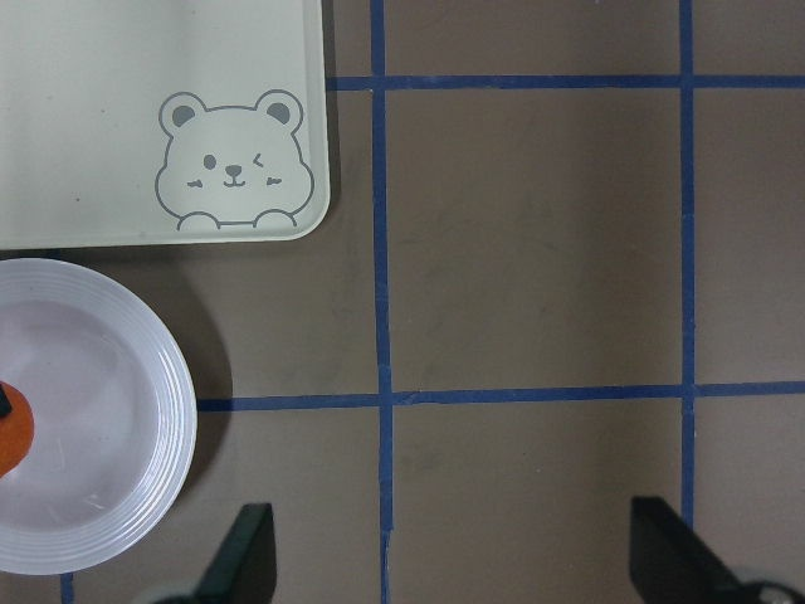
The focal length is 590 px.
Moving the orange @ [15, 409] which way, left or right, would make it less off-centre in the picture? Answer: right
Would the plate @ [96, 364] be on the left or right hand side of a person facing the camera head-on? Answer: right
